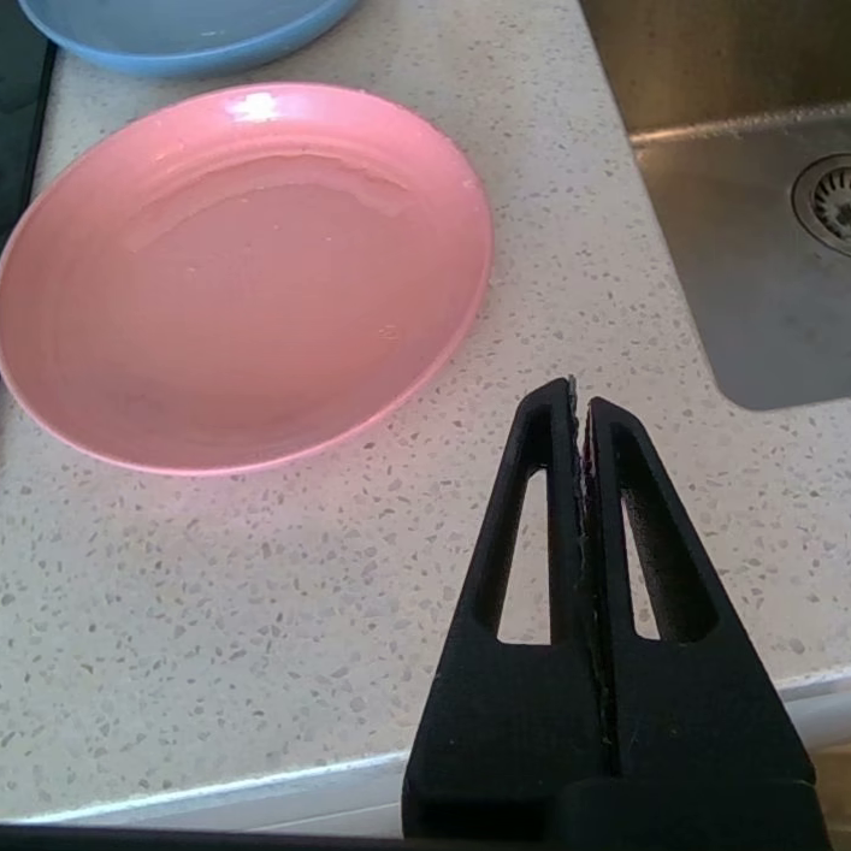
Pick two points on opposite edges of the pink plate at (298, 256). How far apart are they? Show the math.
True size ≈ 20.4 cm
Endpoints: (2, 371), (481, 187)
Size in pixels = √((481 − 2)² + (371 − 187)²) = 513 px
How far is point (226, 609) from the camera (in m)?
0.277
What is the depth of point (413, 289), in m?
0.331
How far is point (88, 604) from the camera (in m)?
0.281
